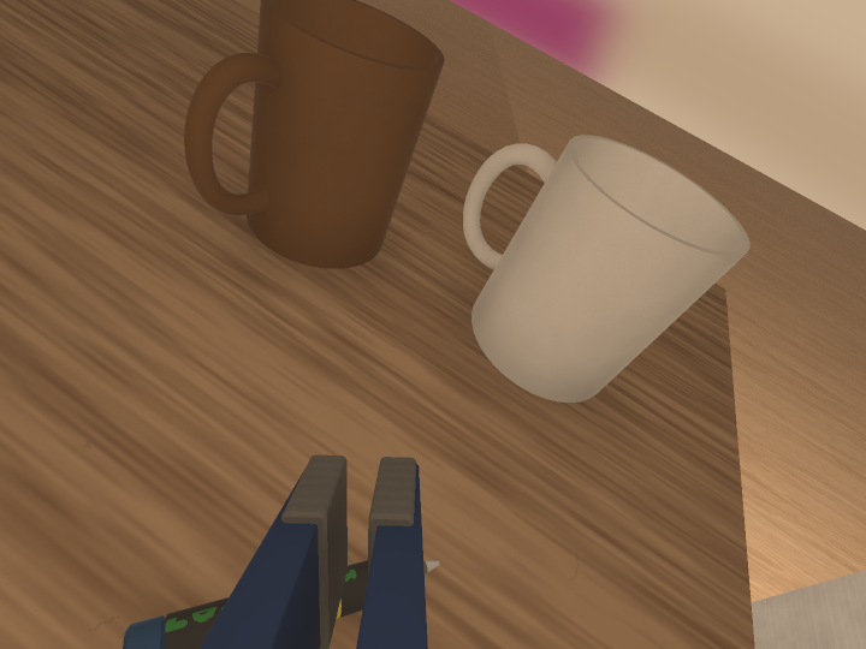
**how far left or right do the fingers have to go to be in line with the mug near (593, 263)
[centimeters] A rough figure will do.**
8 cm right

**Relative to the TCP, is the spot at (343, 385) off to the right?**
No

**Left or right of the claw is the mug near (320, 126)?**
Left

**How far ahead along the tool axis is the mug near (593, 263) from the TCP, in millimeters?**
110 mm

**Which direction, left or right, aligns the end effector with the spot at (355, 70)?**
Left

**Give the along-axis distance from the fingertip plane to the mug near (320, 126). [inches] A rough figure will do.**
5 in

